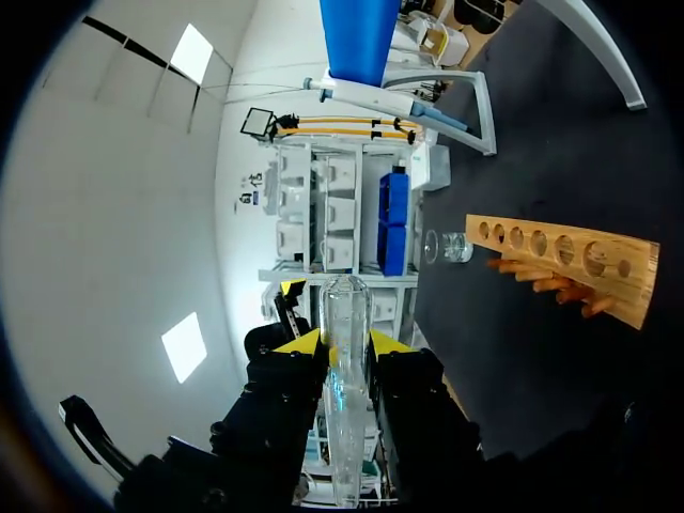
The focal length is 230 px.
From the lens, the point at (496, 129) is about 26.9 centimeters away.
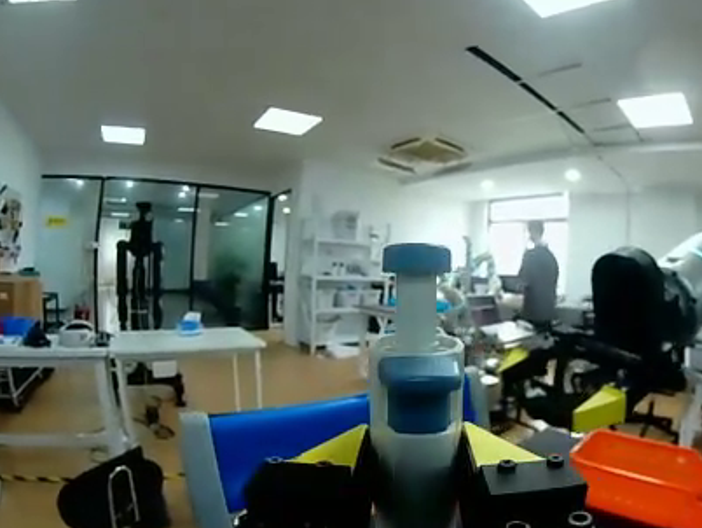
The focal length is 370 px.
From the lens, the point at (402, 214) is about 569.3 centimeters away.
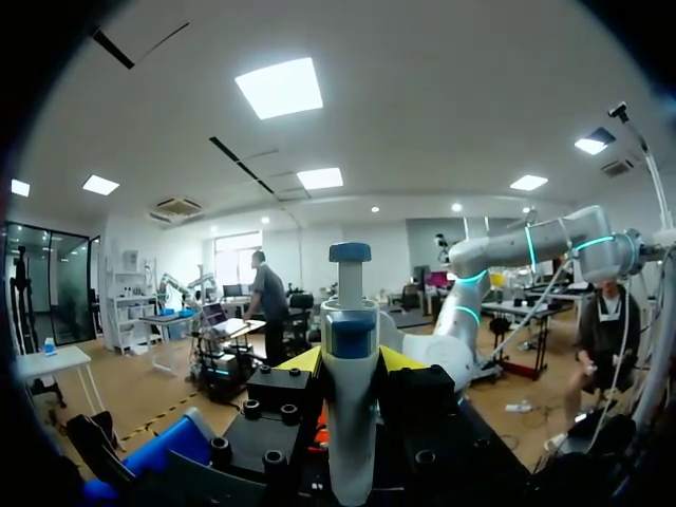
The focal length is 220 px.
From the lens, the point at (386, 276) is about 529.0 centimeters away.
